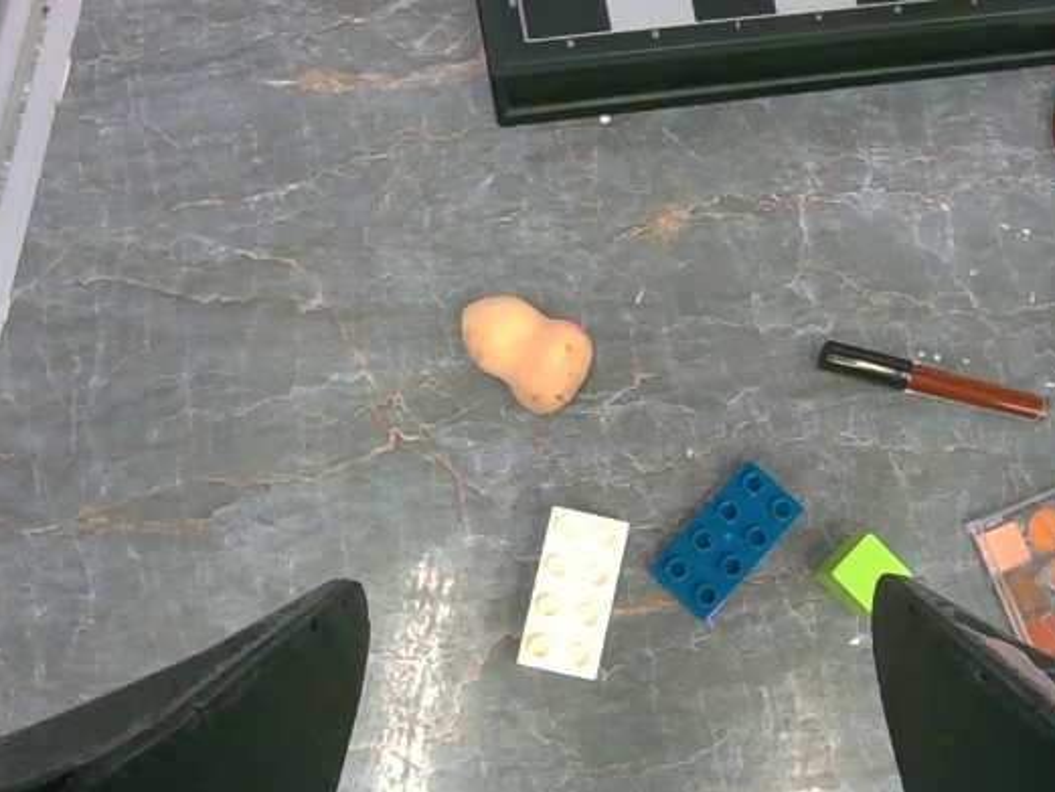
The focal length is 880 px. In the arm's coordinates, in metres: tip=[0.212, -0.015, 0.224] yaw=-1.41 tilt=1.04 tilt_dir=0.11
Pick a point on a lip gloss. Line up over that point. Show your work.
Lip gloss: at (843, 359)
Going straight down, the gripper lands at: (580, 615)
Offset right in the picture ≈ 0.114 m
Offset up in the picture ≈ 0.108 m
Picture right, in the arm's axes = (cos(yaw), sin(yaw)) = (cos(-1.41), sin(-1.41)) = (0.160, -0.987)
Picture up, in the arm's axes = (-sin(yaw), cos(yaw)) = (0.987, 0.160)
Move = offset right * picture right + offset up * picture up = 0.114 * (0.160, -0.987) + 0.108 * (0.987, 0.160) = (0.125, -0.095) m
Target = tip + move = (0.212, -0.015) + (0.125, -0.095) = (0.337, -0.110) m
Distance to move = sqrt(0.125^2 + (-0.095)^2) = 0.157 m
Already lined up (within 0.02 m)? 0.157 >= 0.02, so no
